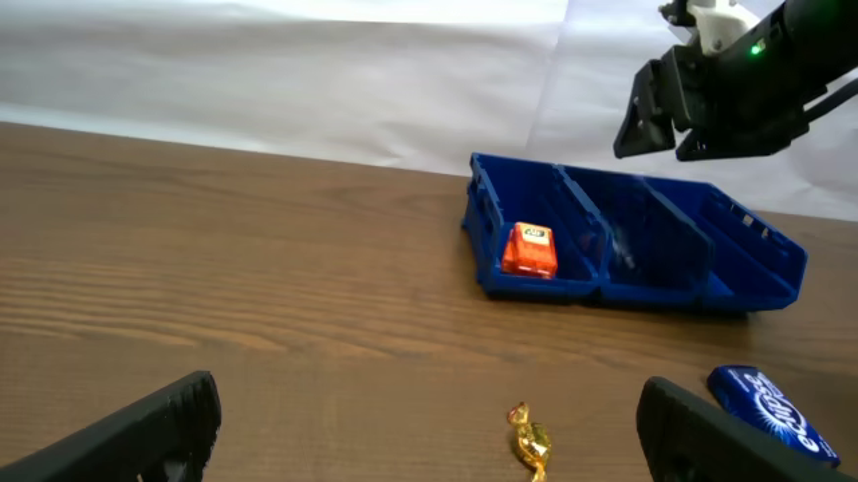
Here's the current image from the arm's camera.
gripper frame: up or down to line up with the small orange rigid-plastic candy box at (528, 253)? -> Go down.
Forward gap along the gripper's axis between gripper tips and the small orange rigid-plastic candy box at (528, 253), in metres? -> Close to 0.277 m.
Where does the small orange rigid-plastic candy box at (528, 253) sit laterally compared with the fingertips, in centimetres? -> Looks like 7.9 cm right.
